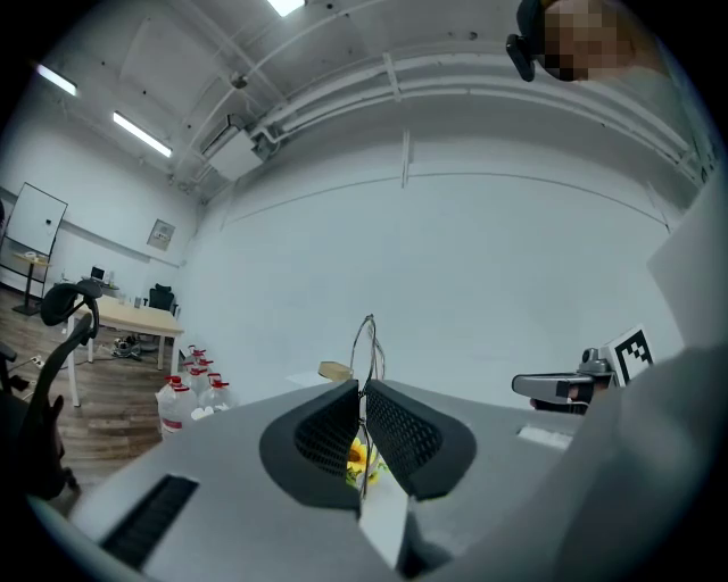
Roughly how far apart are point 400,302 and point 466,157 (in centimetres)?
116.7

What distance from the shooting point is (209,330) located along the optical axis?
1608mm

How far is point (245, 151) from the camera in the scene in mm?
1568

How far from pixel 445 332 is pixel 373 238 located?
2.241ft

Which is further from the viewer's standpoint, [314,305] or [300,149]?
[300,149]

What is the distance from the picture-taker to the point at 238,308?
1435 millimetres

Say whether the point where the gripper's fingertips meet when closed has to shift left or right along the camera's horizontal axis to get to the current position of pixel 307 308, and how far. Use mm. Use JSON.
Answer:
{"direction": "left", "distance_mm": 378}

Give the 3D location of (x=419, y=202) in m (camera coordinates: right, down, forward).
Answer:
(0.348, -0.567, 0.985)

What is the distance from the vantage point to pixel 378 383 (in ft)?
0.33

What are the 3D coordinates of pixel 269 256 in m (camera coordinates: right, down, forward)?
(-0.857, -0.329, 1.426)

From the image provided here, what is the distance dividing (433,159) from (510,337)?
1263 millimetres

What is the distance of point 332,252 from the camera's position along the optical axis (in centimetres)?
113.8

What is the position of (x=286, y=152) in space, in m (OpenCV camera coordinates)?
(-1.134, -2.047, 1.979)

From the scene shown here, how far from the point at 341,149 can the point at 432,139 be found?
0.92 metres

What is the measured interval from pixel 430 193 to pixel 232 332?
79.08 inches

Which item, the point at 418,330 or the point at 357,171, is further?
the point at 357,171

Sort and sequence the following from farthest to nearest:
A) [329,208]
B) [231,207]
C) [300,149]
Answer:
1. [231,207]
2. [300,149]
3. [329,208]

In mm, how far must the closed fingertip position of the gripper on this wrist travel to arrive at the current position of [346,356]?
867

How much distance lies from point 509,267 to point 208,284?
306.2 cm

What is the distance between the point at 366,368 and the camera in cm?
85.6

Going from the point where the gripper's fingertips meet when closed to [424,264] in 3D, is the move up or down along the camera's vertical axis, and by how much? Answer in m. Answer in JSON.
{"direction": "up", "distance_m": 0.205}

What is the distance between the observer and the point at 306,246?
4.121 ft

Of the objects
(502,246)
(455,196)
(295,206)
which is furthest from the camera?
(295,206)

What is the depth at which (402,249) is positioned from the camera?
3.124ft

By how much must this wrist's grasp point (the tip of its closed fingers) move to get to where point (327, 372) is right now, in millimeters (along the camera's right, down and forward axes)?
(-176, 311, 625)

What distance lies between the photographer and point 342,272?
1.06m

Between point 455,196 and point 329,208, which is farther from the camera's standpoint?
point 329,208
